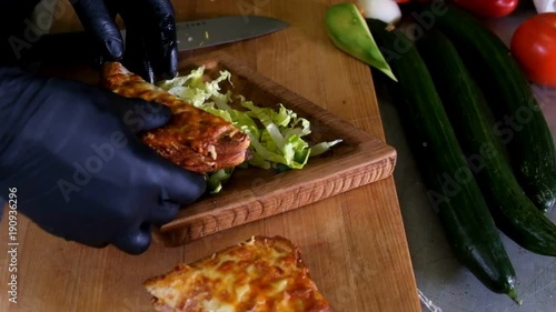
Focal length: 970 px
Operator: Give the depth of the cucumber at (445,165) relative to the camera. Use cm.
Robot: 96.8
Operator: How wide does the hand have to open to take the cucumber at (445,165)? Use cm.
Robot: 4.4
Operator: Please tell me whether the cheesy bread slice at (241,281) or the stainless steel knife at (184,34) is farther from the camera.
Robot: stainless steel knife
